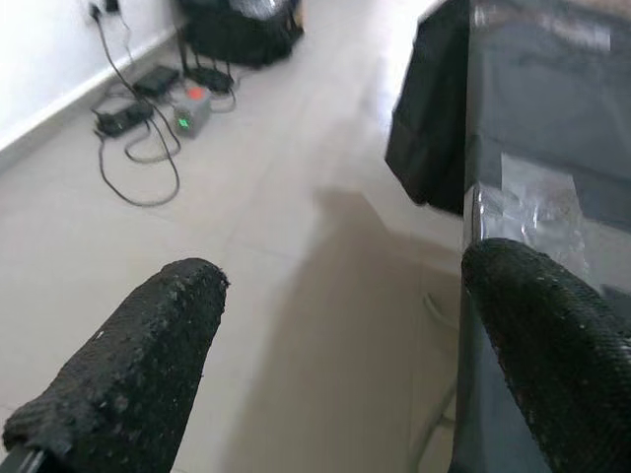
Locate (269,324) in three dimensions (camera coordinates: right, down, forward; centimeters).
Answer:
(-10.7, 21.0, 93.4)

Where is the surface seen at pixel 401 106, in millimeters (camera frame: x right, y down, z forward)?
(200, -297, 939)

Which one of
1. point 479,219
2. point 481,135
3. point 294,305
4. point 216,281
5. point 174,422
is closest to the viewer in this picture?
point 174,422

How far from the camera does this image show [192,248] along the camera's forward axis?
1028 mm

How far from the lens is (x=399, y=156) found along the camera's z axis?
1.010m

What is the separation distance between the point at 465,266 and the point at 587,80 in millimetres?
511

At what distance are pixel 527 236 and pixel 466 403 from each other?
0.477 feet

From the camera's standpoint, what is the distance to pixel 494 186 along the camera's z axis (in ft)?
1.089

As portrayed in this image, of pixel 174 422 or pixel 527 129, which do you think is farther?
pixel 527 129

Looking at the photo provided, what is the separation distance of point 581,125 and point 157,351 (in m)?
0.476

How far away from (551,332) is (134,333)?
0.231 ft

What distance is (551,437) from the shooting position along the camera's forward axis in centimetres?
6.8

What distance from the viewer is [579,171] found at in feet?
1.175

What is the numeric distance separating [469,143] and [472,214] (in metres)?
0.107

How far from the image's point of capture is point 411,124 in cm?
90.5

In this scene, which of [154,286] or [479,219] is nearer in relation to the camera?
[154,286]

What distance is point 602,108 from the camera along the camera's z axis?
438 mm

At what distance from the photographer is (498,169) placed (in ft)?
1.144

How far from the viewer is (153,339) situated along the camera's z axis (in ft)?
0.216

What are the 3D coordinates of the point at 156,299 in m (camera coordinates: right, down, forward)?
(-0.029, 0.012, 0.074)

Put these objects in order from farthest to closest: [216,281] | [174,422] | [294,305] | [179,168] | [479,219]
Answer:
[179,168] → [294,305] → [479,219] → [216,281] → [174,422]

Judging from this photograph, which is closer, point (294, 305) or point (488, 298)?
point (488, 298)

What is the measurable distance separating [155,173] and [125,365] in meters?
1.227
